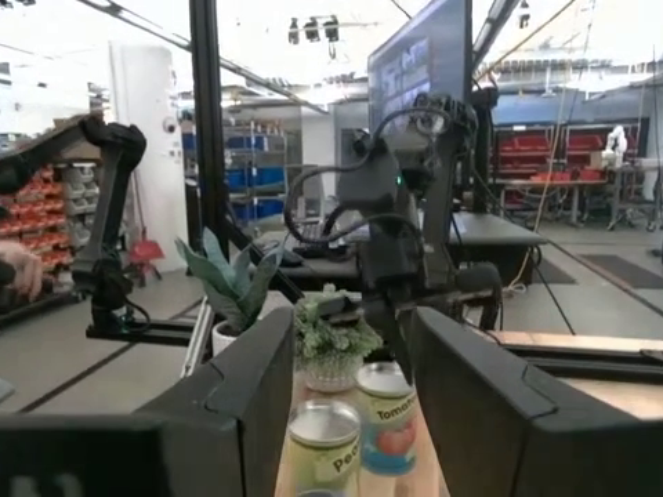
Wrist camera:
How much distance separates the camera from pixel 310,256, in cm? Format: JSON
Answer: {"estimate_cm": 149}
